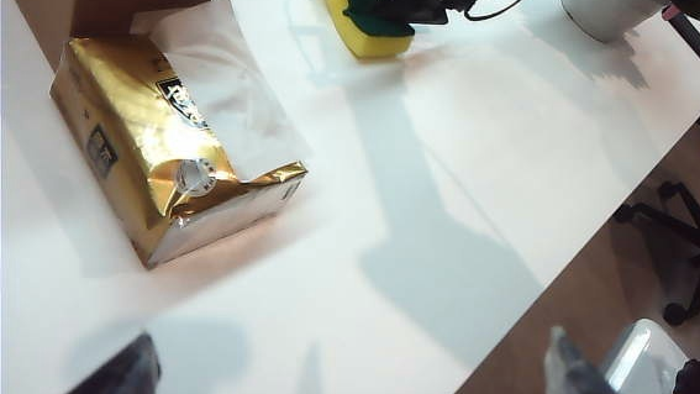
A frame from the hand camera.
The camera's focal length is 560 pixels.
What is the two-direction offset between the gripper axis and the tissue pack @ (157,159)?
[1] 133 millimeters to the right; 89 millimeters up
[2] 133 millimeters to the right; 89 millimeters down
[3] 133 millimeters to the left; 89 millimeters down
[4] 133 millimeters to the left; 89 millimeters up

[3]

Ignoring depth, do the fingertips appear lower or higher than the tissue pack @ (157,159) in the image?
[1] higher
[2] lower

[2]

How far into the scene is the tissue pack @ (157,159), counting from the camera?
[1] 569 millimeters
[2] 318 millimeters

[2]

